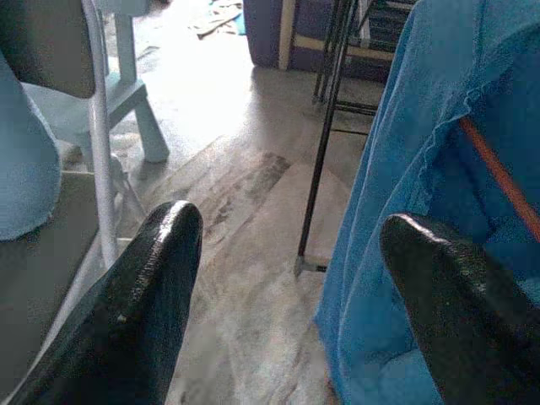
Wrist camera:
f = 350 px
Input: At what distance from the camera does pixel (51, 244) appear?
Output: 45.6 cm
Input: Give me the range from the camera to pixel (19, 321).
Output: 39.2 cm
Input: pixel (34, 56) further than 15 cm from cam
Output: Yes
